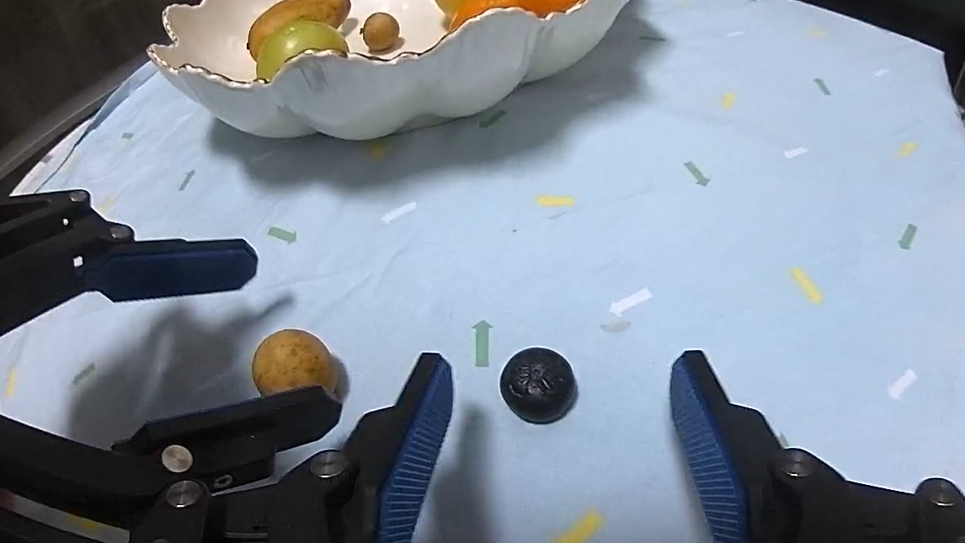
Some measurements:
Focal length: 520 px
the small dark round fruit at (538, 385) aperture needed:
2 centimetres.
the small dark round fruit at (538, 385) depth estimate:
14 centimetres.
